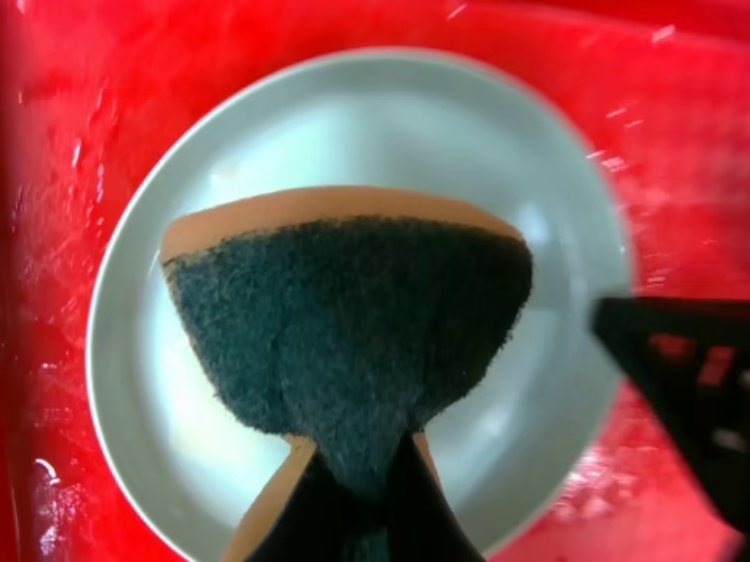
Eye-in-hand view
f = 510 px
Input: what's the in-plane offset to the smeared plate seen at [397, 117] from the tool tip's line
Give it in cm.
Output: right by 1.0 cm, up by 4.7 cm
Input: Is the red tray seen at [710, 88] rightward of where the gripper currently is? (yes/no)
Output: yes
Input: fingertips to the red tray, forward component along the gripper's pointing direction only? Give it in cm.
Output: approx. 15.5 cm
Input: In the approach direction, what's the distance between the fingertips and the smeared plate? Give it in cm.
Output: approx. 10.5 cm
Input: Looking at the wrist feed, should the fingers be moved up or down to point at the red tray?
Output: up
